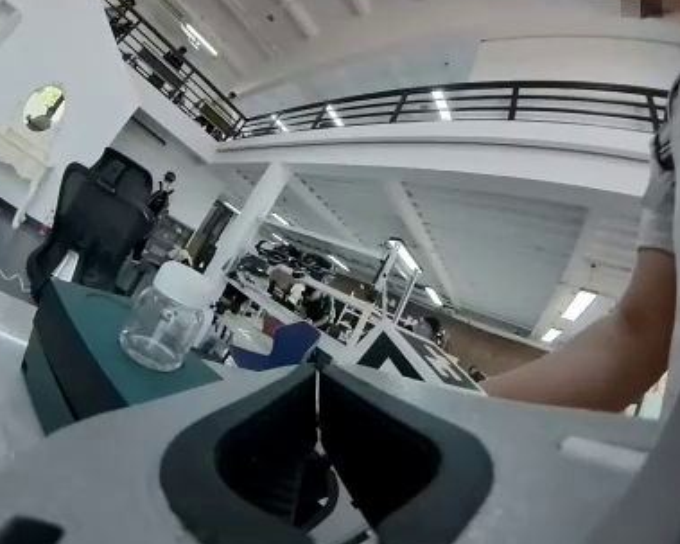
Prompt: Depth to the box @ (99, 356), please. (Unit: centimeters) Digits only.
Response: 20

Prompt: How far back from the lens is the point at (210, 0) (centimeters)? Digits only.
Response: 408

Prompt: Say the depth of the point at (343, 63). (Unit: centimeters) Digits only.
Response: 423

Prompt: How far back from the lens is the point at (153, 115) (centimeters)? Digits only.
Response: 355

Prompt: How far apart are the point at (343, 63) and the box @ (99, 356) in real space, point to point (centimeters)? Digits only.
Response: 569

Prompt: What distance is there between the point at (356, 227) and the point at (210, 0) (centimeters)? Digits only.
Response: 652

